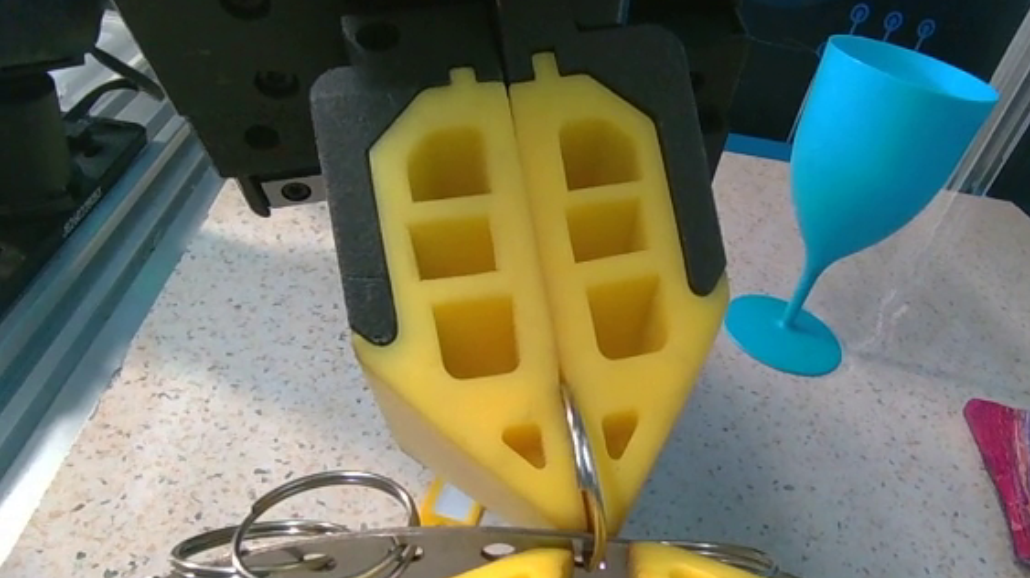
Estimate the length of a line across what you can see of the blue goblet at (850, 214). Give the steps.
Physical size ~ 18.2 cm
Edge pixels: (784, 370), (919, 54)
Size in the image = sqrt((919 - 784)**2 + (370 - 54)**2) = 344 px
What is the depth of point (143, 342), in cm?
31.1
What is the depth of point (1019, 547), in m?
0.320
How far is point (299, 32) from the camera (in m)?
0.107
